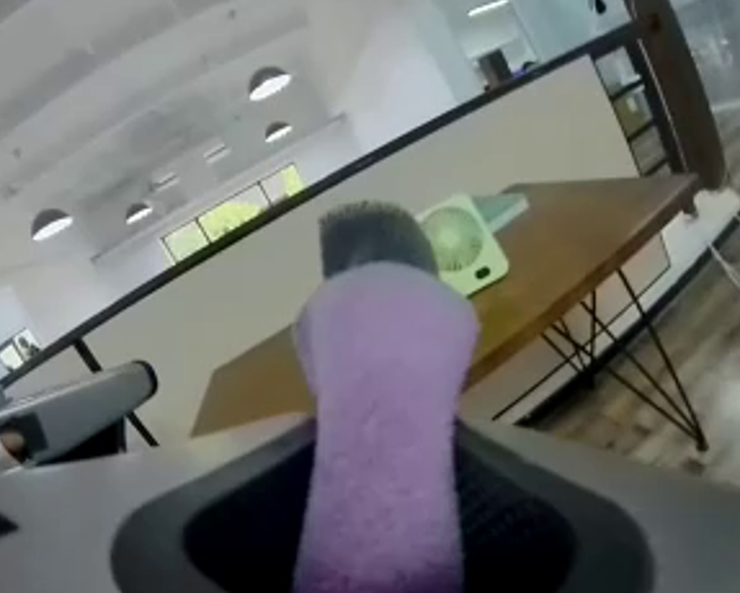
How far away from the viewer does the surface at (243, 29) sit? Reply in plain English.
Looks like 3.97 m.
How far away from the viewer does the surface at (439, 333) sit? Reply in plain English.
Looks like 0.10 m.
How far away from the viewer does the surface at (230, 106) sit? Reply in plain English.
Looks like 5.13 m.
